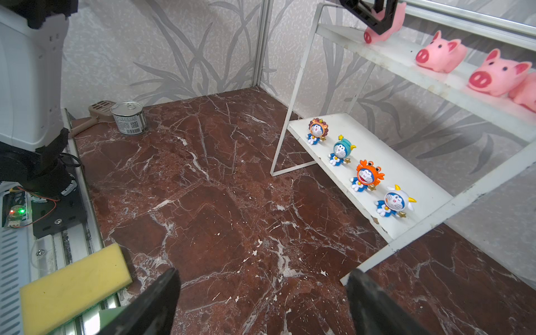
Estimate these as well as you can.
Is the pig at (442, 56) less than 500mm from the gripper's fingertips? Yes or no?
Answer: Yes
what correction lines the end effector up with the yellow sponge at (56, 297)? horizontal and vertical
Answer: Left: 286mm, then down: 183mm
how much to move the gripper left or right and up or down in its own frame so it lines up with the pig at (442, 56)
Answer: Right: 195mm, then up: 97mm
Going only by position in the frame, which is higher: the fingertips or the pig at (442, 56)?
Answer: The pig at (442, 56)
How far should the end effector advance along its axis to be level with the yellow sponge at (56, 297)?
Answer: 102mm
